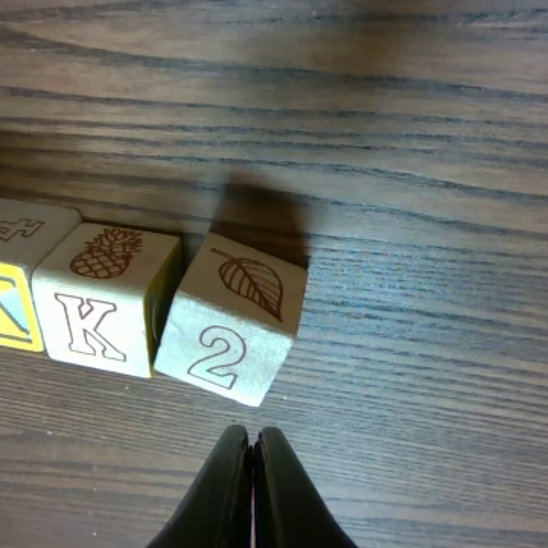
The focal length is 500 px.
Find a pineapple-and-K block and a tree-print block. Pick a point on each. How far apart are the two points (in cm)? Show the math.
Pineapple-and-K block: pixel (107, 276), depth ≈ 12.2 cm
Tree-print block: pixel (235, 311), depth ≈ 11.5 cm
Difference in the image plane ≈ 3.3 cm
Depth difference = 12.2 - 11.5 = 0.7 cm
Total distance = √(difference in the image plane² + depth difference²) = √(3.3² + 0.7²) = 3.4 cm
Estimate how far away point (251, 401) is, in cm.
13.0
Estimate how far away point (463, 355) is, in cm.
14.5
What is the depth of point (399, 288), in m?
0.14
